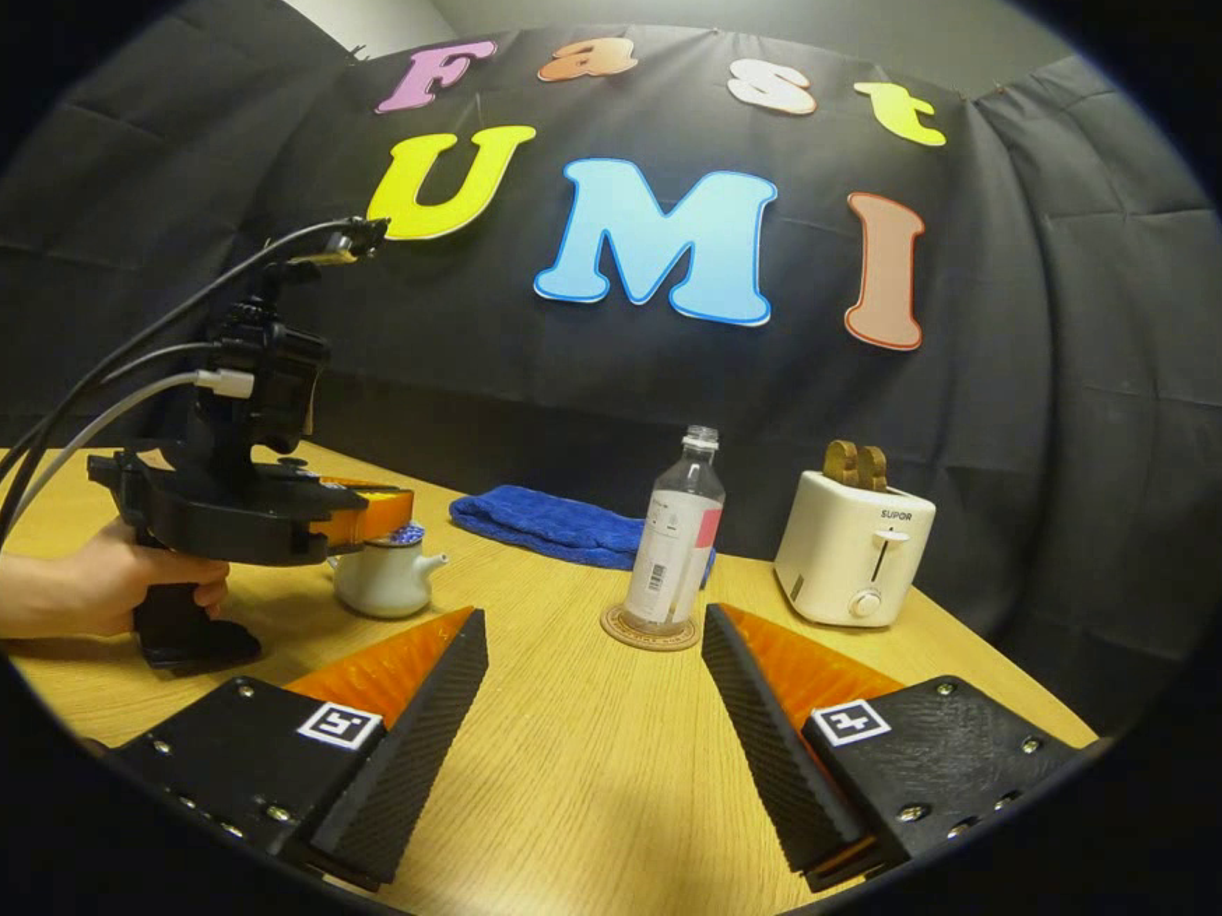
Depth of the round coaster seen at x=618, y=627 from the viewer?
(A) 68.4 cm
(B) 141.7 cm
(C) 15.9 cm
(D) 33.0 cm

(D) 33.0 cm

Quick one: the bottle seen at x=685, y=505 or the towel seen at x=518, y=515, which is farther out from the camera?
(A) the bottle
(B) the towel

(B) the towel

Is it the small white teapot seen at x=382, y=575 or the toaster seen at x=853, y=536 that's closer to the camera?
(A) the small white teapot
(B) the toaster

(A) the small white teapot

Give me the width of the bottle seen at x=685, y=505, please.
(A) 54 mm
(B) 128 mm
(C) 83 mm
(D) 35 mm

(A) 54 mm

